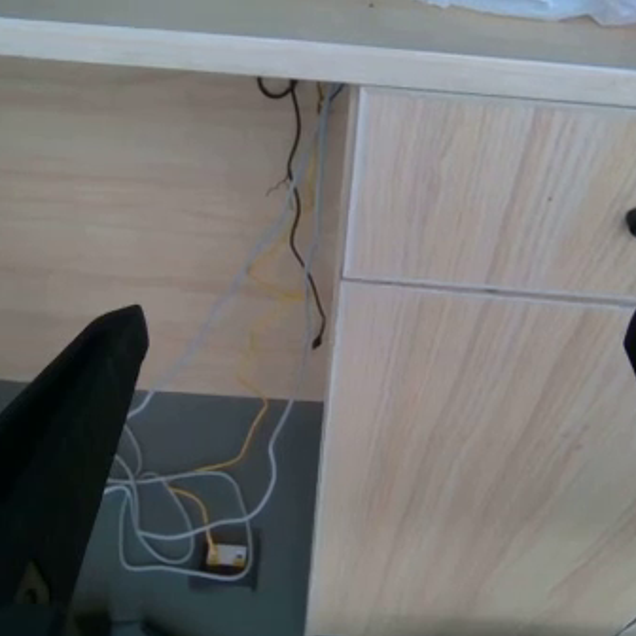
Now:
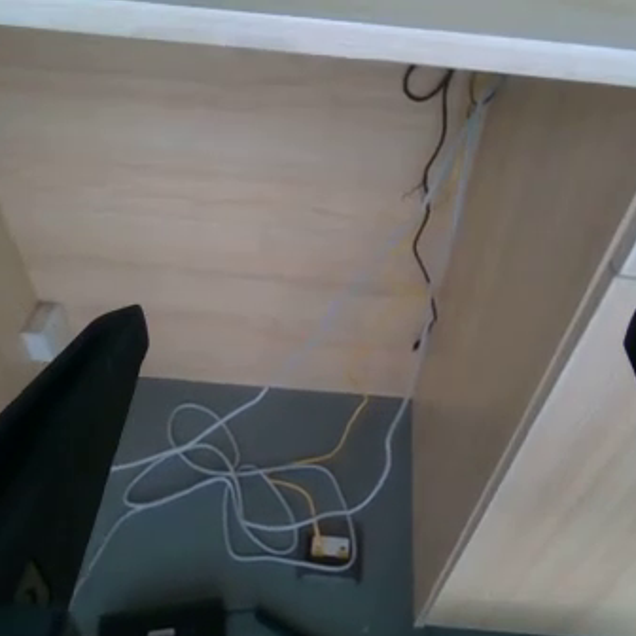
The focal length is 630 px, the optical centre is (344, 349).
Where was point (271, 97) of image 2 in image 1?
[124, 95]
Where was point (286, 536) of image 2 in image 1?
[182, 545]
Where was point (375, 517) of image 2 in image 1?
[271, 524]
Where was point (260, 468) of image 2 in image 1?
[161, 475]
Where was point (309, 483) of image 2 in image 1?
[203, 490]
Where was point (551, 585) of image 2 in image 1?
[418, 594]
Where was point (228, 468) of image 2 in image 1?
[127, 476]
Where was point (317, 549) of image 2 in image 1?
[212, 558]
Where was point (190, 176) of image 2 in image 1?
[56, 178]
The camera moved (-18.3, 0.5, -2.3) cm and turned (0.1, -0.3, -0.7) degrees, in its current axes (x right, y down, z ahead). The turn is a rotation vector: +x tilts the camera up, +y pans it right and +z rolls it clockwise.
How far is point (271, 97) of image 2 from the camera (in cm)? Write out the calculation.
Match in image 1: (124, 95)
Lens distortion: small
Without the rotation = (124, 95) rotated by (-0.1, 0.3, 0.7) degrees = (131, 94)
Shift in x = 131 − 271 = -140 px
Pixels from centre = 131 − 344 = -213 px
Depth = (focal length × move right − pixels from centre × move ahead) ÷ shift = (630 × (-18.3) − (-213) × (-2.3)) ÷ (-140) = (-11529 − 489.9) ÷ (-140) = -12018.9 ÷ (-140) = 85.8 cm
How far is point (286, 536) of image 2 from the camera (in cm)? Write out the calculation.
Match in image 1: (182, 545)
Lens distortion: small
Without the rotation = (182, 545) rotated by (-0.1, 0.3, 0.7) degrees = (183, 544)
Shift in x = 183 − 286 = -103 px
Pixels from centre = 183 − 344 = -161 px
Depth = (focal length × move right − pixels from centre × move ahead) ÷ shift = (630 × (-18.3) − (-161) × (-2.3)) ÷ (-103) = (-11529 − 370.3) ÷ (-103) = -11899.3 ÷ (-103) = 115.5 cm
